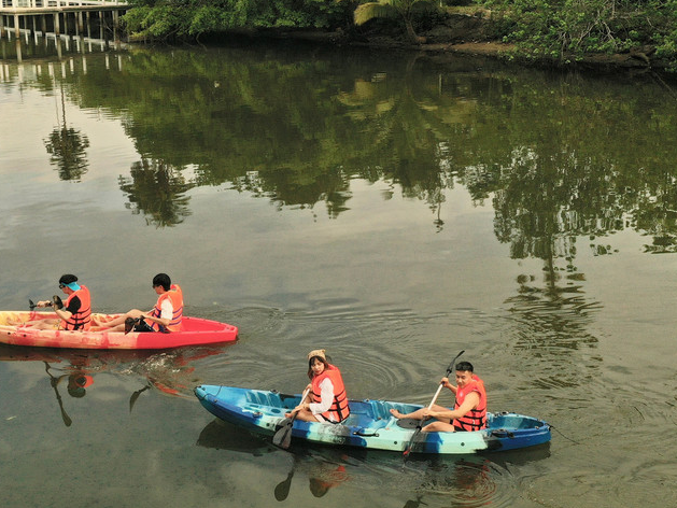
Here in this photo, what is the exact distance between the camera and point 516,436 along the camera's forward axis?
8568 millimetres

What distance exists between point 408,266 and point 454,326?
8.10 ft

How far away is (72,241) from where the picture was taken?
15368 millimetres

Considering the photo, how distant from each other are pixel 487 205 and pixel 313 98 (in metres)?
15.3

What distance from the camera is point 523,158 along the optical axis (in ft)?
68.8

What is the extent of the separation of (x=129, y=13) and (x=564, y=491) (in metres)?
49.7

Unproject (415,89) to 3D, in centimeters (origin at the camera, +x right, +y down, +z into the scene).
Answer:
(309, -654, 3308)

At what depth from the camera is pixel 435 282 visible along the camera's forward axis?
13045 millimetres

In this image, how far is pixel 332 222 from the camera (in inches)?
642

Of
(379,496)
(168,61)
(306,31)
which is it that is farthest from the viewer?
(306,31)

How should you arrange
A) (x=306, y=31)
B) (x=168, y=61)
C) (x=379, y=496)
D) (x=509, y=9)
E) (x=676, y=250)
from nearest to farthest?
(x=379, y=496)
(x=676, y=250)
(x=509, y=9)
(x=168, y=61)
(x=306, y=31)

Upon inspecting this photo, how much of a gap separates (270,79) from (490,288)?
26.0 meters

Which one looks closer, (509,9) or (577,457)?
(577,457)

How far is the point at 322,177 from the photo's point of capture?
19.9m

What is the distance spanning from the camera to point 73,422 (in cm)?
982

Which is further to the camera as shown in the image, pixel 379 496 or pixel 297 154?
pixel 297 154

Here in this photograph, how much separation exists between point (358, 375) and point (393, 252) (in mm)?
4361

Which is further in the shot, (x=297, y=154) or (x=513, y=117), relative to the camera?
(x=513, y=117)

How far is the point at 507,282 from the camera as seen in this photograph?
512 inches

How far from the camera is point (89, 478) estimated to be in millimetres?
8677

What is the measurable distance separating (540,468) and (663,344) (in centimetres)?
325

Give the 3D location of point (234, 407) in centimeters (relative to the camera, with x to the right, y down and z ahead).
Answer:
(-113, 166, 928)

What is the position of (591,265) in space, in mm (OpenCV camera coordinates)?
(4165, 184, 13682)
